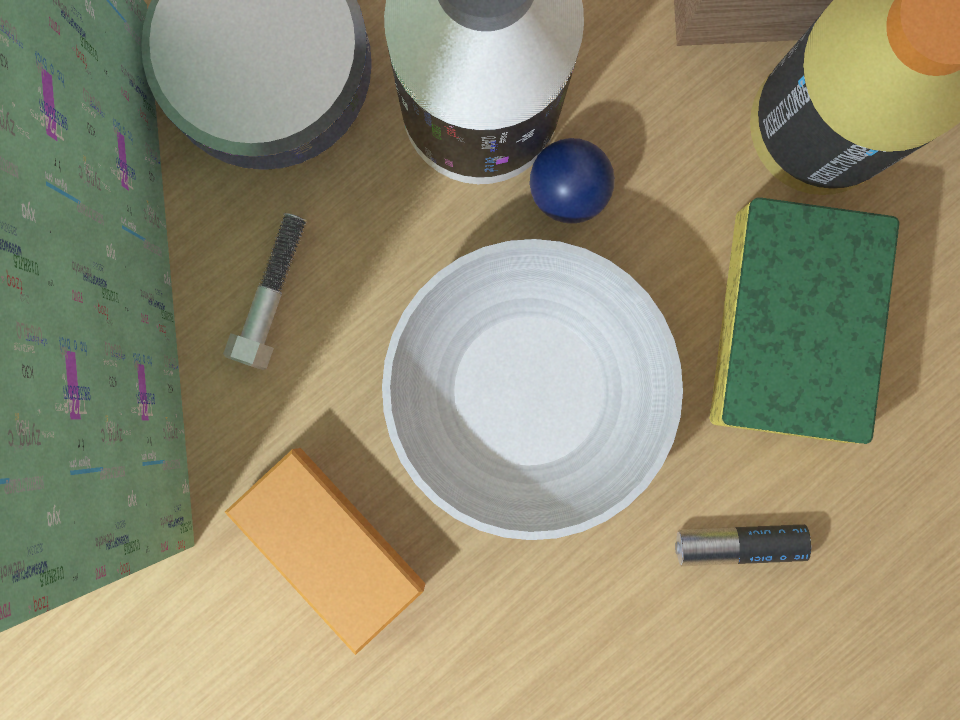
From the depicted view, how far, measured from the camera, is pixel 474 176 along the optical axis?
0.511 m

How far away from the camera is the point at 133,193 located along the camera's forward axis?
0.475m

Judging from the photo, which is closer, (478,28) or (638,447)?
(478,28)

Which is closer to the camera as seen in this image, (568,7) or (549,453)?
(568,7)

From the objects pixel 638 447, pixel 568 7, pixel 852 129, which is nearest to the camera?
pixel 568 7

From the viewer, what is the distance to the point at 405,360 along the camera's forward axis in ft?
1.635

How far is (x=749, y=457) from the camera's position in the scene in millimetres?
523

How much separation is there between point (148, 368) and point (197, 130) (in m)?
0.092

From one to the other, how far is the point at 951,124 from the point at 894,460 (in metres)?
0.151

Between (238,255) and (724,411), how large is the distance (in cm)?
20.0

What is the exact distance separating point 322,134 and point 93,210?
0.358 feet

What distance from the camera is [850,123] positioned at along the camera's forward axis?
0.430 metres

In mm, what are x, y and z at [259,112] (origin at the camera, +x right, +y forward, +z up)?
(-82, 493, 93)

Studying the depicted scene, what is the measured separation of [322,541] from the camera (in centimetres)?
49.3

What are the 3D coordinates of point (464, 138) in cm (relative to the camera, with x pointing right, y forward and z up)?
(-0.5, 44.6, 7.5)

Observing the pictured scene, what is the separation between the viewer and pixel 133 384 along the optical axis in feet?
1.469

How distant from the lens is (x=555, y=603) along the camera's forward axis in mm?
520
